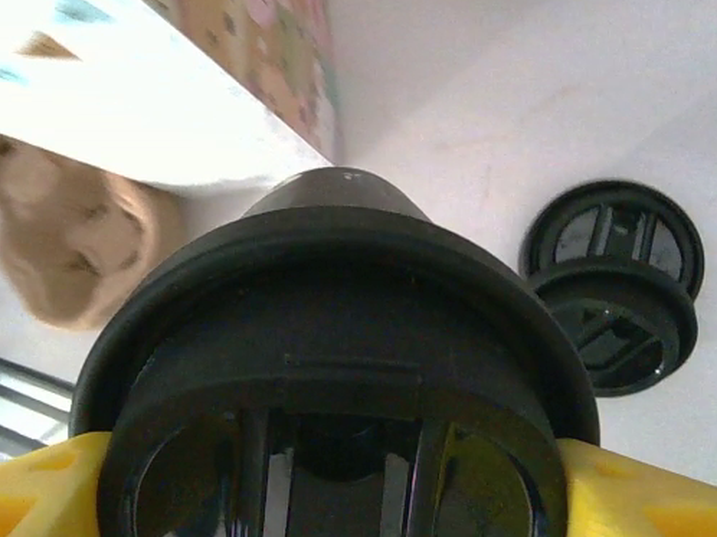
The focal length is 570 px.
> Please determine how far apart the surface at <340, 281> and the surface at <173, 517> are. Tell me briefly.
Estimated: 4.0 cm.
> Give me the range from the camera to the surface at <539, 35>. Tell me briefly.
34.6 cm, roughly.
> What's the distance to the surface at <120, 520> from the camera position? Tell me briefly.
Looks like 7.5 cm.
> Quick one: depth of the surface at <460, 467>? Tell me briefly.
7.6 cm, roughly.
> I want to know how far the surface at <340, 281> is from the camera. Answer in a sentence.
The surface at <340, 281> sits about 7.9 cm away.
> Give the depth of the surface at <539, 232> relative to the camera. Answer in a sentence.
It's 31.2 cm away.
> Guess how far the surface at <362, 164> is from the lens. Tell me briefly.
About 36.6 cm from the camera.
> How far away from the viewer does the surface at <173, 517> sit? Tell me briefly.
About 7.7 cm.
